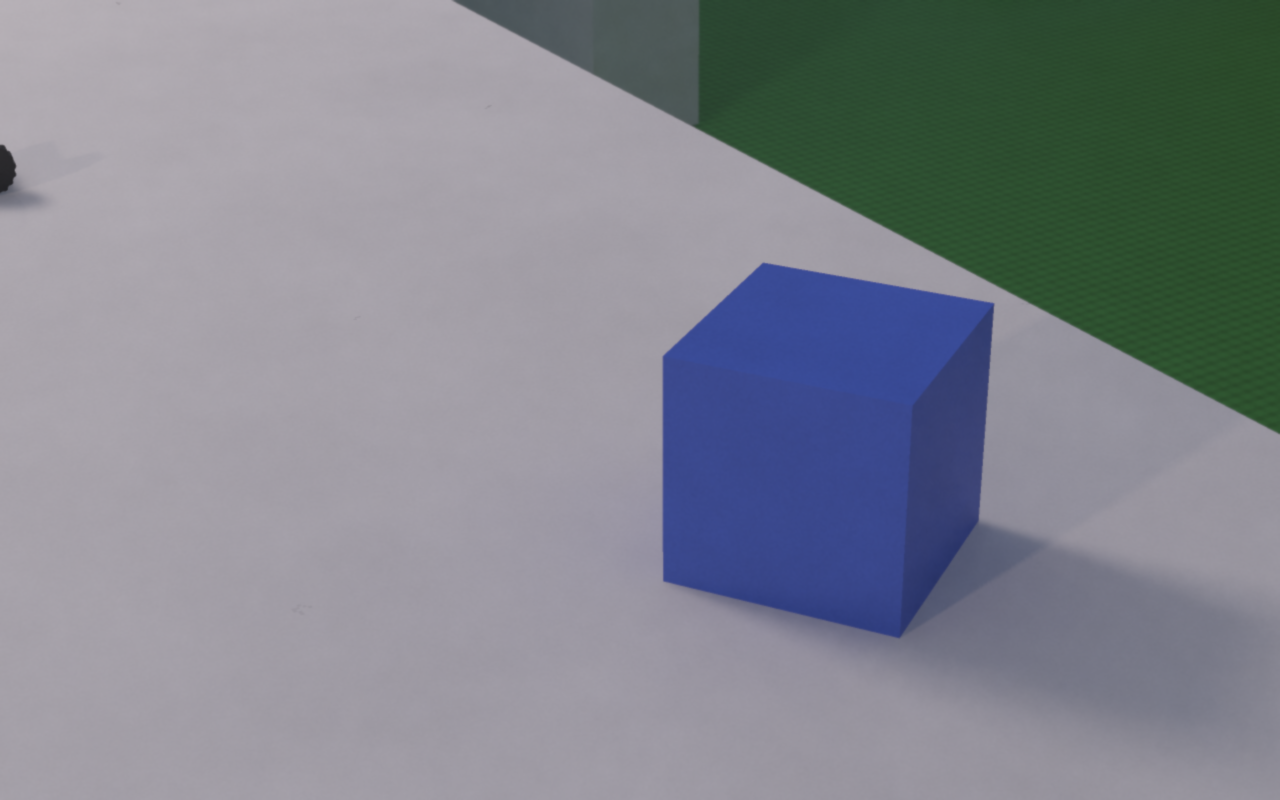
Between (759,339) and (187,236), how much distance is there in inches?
8.38

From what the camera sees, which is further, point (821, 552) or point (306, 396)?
point (306, 396)

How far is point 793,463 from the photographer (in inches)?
14.74

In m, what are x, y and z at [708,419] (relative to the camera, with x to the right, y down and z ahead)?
(0.012, 0.003, 0.378)

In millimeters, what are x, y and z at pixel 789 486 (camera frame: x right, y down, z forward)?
(26, 15, 377)

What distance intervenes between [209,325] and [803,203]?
0.16 m

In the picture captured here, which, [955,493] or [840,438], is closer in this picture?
[840,438]

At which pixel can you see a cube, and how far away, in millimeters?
(825, 445), 370 millimeters

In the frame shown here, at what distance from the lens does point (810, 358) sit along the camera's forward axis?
376mm

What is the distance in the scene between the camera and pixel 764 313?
39.3 centimetres

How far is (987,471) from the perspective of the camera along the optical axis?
1.423 feet

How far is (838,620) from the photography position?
38.4 centimetres

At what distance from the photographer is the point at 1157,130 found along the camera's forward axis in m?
2.81

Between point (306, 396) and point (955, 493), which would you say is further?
point (306, 396)

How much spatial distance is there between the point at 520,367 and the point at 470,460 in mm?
43

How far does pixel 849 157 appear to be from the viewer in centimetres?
272.6

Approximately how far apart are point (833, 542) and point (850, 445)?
0.064 ft

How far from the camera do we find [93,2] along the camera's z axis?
0.73 metres
